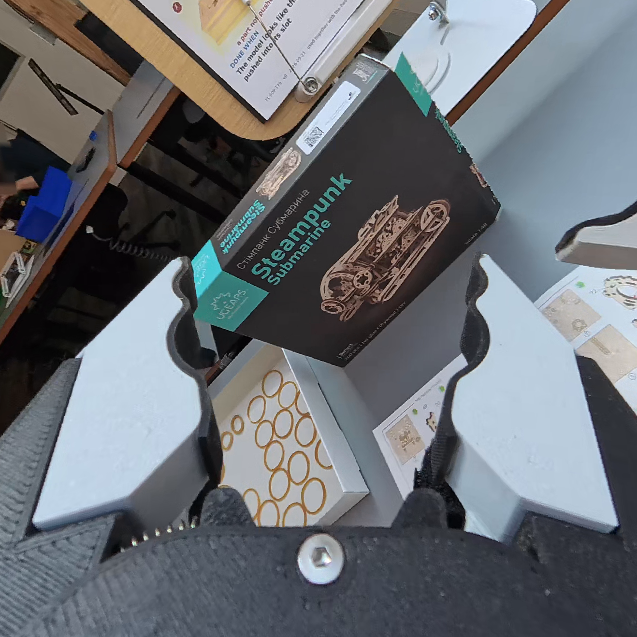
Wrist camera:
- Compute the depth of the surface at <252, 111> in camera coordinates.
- 319 millimeters
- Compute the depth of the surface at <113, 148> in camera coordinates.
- 1552 millimeters
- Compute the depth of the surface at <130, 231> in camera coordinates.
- 3178 millimeters
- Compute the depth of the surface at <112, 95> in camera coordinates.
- 3704 millimeters
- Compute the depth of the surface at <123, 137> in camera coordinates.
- 1517 millimeters
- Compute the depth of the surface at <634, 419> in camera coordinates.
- 72 millimeters
